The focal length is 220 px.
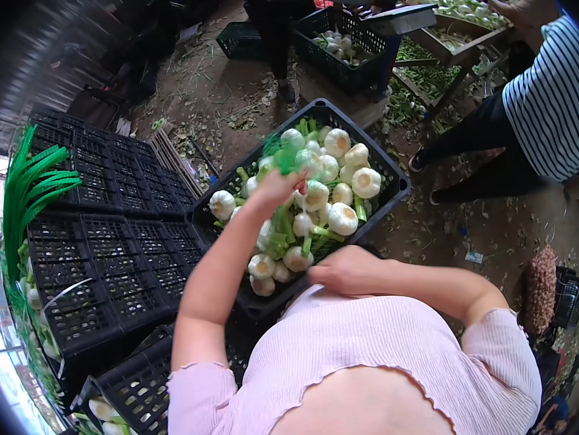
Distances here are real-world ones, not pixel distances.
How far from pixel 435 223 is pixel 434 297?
1241 millimetres

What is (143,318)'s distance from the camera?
520 mm

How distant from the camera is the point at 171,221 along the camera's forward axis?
1077 millimetres

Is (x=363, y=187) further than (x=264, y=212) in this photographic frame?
Yes

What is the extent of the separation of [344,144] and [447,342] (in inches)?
16.61

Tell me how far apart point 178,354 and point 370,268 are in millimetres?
289

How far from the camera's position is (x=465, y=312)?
231mm

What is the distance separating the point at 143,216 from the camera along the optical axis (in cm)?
86.1

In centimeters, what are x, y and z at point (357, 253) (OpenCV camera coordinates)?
(10.2, 5.3, 32.4)

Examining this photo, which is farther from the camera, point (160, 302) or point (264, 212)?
point (160, 302)

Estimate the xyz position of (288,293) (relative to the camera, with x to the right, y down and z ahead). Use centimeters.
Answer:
(-0.2, 15.8, 44.9)

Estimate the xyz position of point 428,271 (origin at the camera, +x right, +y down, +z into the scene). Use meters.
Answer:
(0.197, 0.075, 0.267)

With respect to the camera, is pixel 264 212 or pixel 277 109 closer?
pixel 264 212

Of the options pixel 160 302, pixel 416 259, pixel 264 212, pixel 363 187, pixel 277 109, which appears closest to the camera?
pixel 264 212

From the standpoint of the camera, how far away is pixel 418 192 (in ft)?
4.215

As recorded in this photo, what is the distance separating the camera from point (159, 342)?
1.107ft

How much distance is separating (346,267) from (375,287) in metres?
0.052

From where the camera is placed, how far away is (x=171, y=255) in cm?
88.8

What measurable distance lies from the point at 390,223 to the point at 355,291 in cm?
115.3

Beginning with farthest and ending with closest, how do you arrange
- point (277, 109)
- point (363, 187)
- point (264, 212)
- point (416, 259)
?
1. point (277, 109)
2. point (416, 259)
3. point (363, 187)
4. point (264, 212)

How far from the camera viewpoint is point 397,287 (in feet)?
0.891

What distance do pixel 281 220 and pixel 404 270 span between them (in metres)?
0.249

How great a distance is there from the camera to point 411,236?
1275 millimetres
